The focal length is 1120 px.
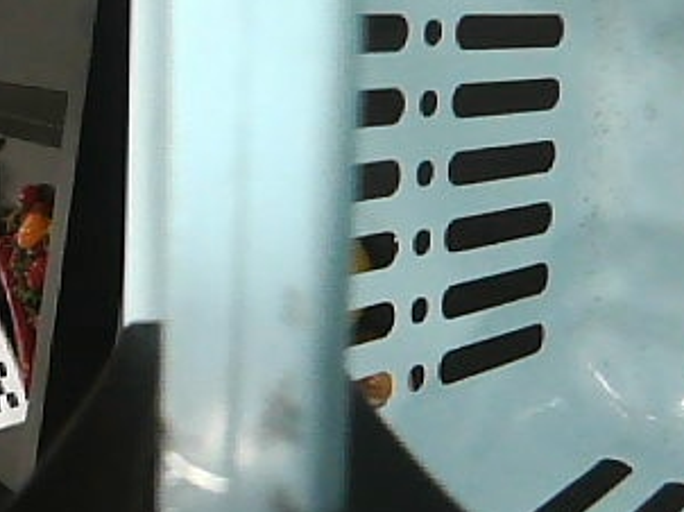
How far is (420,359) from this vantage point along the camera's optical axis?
27.7 cm

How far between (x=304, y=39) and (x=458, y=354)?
21.1 cm

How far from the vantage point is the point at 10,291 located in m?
1.030

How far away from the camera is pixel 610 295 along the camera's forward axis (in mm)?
316

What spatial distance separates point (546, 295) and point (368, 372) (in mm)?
57

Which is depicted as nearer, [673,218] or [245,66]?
[245,66]

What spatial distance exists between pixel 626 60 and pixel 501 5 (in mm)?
44

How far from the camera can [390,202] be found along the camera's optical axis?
0.855ft

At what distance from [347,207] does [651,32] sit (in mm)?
233

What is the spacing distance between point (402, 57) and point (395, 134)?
0.058ft

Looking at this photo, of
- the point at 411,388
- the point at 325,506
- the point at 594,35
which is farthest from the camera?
the point at 594,35

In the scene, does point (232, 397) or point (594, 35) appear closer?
point (232, 397)

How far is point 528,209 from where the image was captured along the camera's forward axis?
0.298 m

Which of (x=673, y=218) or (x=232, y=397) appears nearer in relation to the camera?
(x=232, y=397)

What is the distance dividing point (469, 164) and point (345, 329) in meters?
0.198

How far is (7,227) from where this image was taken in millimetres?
1039

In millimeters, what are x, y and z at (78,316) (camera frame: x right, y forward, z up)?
(-219, 929, -51)

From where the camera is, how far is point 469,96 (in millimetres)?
274

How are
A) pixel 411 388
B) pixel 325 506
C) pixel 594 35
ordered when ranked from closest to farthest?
pixel 325 506 < pixel 411 388 < pixel 594 35

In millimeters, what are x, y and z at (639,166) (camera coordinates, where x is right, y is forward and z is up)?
(77, 305, 24)

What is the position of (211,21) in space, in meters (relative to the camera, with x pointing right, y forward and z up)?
(-0.010, 0.085, 0.018)

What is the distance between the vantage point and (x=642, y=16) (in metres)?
0.298

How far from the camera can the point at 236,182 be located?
8.4 centimetres
